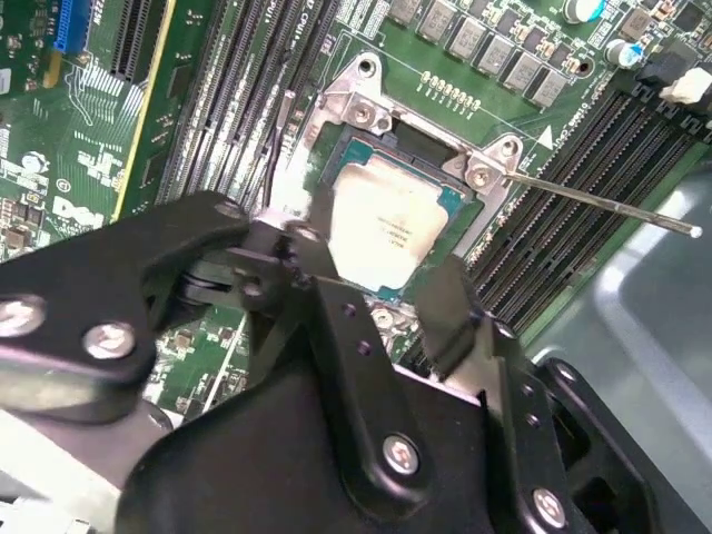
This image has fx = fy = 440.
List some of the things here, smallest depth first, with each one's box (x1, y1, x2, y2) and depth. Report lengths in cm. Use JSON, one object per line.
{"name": "metal lever rod", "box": [505, 172, 703, 238], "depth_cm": 10.0}
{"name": "white plastic connector", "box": [660, 68, 712, 105], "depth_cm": 12.7}
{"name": "black expansion slot", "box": [110, 0, 166, 81], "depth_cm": 12.8}
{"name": "blue connector", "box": [53, 0, 91, 53], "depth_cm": 13.0}
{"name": "cylindrical capacitor", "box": [605, 39, 643, 69], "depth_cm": 13.1}
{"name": "black memory slot", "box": [184, 0, 267, 194], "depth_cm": 13.6}
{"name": "black memory slot", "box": [217, 1, 303, 205], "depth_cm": 13.9}
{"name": "black memory slot", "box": [290, 0, 340, 101], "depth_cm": 14.4}
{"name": "green motherboard", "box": [0, 0, 712, 421], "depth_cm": 14.9}
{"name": "black memory slot", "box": [469, 91, 631, 287], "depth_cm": 15.2}
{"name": "black expansion slot", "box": [400, 88, 695, 376], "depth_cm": 15.3}
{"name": "black memory slot", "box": [210, 0, 288, 194], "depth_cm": 15.8}
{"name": "black memory slot", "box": [157, 0, 231, 202], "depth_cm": 15.9}
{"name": "black memory slot", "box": [479, 112, 651, 309], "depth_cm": 16.1}
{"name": "black memory slot", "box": [497, 115, 664, 318], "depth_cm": 16.5}
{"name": "black memory slot", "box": [503, 128, 693, 332], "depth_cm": 16.8}

